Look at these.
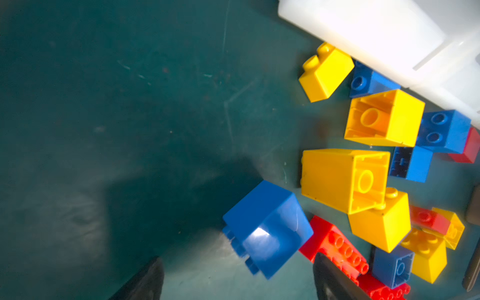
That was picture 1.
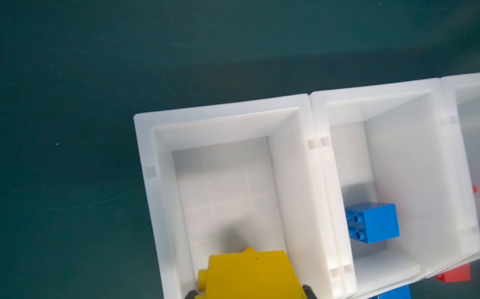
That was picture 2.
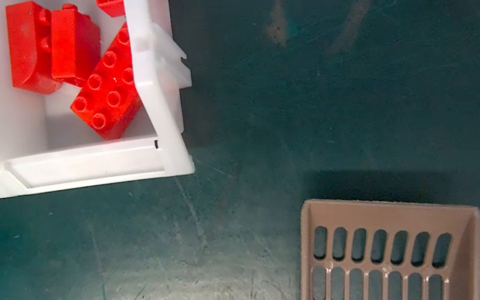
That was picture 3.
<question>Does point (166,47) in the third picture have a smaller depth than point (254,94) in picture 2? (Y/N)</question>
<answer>Y.</answer>
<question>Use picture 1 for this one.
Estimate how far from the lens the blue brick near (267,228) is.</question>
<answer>0.091 m.</answer>
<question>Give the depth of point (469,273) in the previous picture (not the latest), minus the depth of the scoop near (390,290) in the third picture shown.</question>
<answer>0.039 m.</answer>
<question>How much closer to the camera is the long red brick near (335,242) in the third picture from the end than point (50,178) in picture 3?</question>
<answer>0.066 m.</answer>
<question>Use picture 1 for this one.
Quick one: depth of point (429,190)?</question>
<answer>0.214 m.</answer>
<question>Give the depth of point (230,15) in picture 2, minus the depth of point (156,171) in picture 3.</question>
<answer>0.052 m.</answer>
